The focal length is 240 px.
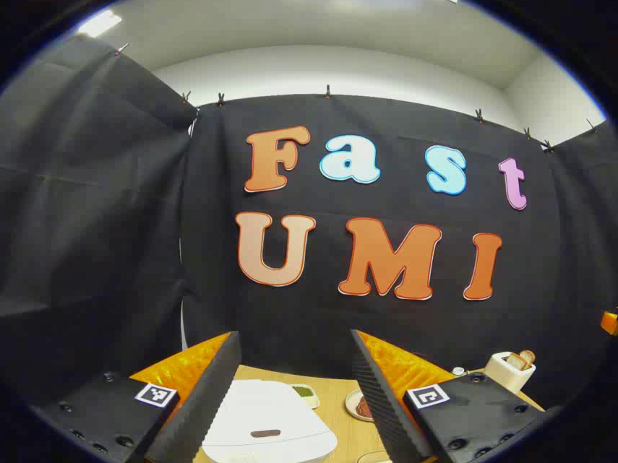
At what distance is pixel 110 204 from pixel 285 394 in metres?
0.796

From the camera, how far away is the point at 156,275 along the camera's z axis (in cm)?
75.2

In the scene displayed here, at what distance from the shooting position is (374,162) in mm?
817

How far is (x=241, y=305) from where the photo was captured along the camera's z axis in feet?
2.855

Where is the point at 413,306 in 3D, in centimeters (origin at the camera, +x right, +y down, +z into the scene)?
(39.1, 31.1, 75.3)

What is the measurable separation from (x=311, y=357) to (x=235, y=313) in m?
0.381

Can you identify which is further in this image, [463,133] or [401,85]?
[401,85]

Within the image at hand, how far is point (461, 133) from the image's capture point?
0.766 meters

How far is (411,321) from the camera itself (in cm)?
74.9

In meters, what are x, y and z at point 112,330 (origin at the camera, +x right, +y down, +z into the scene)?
(-0.661, 0.374, 0.493)

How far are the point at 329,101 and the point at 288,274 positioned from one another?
33.51 inches

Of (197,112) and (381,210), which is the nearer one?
(381,210)

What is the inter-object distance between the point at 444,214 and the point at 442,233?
81 millimetres

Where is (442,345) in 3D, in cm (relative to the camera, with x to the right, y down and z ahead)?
(55.3, 51.3, 71.0)

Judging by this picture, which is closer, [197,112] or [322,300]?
[322,300]

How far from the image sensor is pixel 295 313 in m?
0.826

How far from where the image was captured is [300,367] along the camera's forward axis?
0.809 meters

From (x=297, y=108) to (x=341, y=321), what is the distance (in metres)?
1.013

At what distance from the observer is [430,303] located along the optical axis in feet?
2.437

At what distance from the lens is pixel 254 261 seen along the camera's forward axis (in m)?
0.864

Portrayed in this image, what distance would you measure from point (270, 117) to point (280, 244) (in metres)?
0.634
